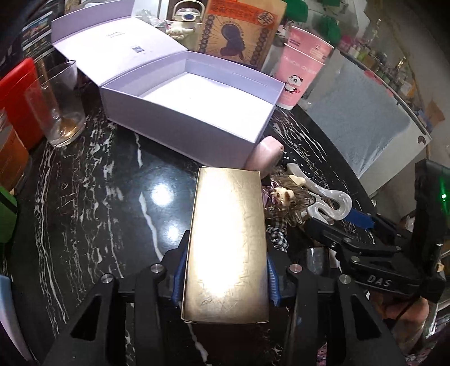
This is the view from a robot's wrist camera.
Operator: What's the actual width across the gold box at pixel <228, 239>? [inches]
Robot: 1.7 in
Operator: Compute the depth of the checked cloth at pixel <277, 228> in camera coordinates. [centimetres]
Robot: 15.2 cm
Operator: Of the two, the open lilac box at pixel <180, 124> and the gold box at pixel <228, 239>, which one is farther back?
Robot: the open lilac box
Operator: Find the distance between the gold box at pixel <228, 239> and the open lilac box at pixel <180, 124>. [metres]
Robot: 0.127 m
